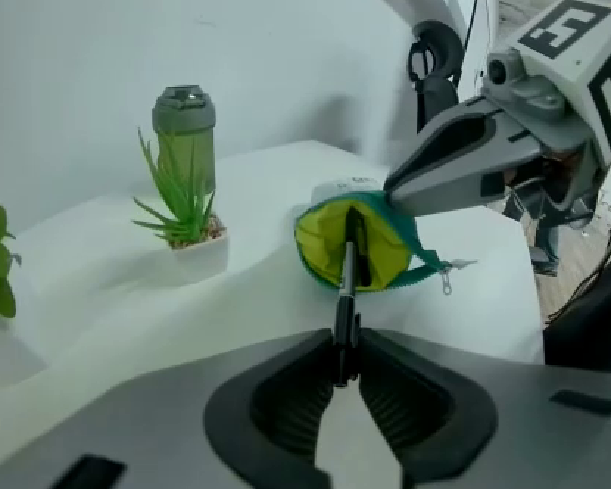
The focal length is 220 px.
The estimated depth of the small spiky plant at x=177, y=201 from the camera is 16.4 centimetres.
The picture puts the green bottle at x=184, y=134 at a depth of 25.8 centimetres.
Relative to the camera, the spot at x=283, y=264 sits at a depth of 23.6 centimetres.
Checking the spot at x=480, y=56 against the spot at x=295, y=282, the farther from the camera turns out to be the spot at x=480, y=56.
Measured point to point, the small spiky plant at x=177, y=201 and the green bottle at x=184, y=134 are 15.4 centimetres apart.
The scene depth at the spot at x=329, y=127 is 77.3 centimetres.
The additional distance from the camera to the spot at x=468, y=71, beyond the spot at x=299, y=37, is 39.8 centimetres.
The camera is separated from the spot at x=348, y=156 by 53.4 centimetres.
